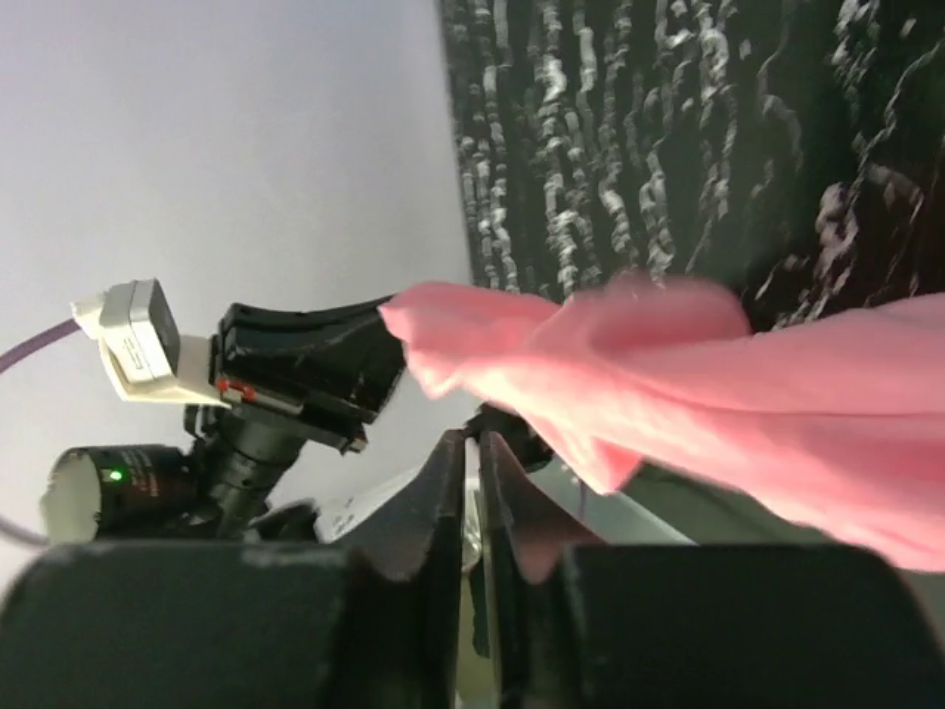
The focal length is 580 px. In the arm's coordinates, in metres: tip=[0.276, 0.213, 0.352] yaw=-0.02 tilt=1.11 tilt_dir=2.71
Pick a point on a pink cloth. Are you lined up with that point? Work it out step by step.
Pink cloth: pixel (818, 417)
Going straight down, the gripper lands: right of the picture
Error right in the picture ≈ 0.044 m (as if seen from straight overhead; perspective puts the point's pixel left of the landing spot)
Error up in the picture ≈ 0.007 m
Picture right, in the arm's axes = (cos(yaw), sin(yaw)) = (cos(-0.02), sin(-0.02)) = (1.000, -0.020)
Picture up, in the arm's axes = (-sin(yaw), cos(yaw)) = (0.020, 1.000)
Move = error right × picture right + error up × picture up = 0.044 × (1.000, -0.020) + 0.007 × (0.020, 1.000) = (0.044, 0.006) m
New position = tip + move = (0.276, 0.213) + (0.044, 0.006) = (0.320, 0.219) m
Distance to move = √(0.044² + 0.006²) = 0.044 m
Lined up (within 0.02 m)? 0.044 ≥ 0.02, so no
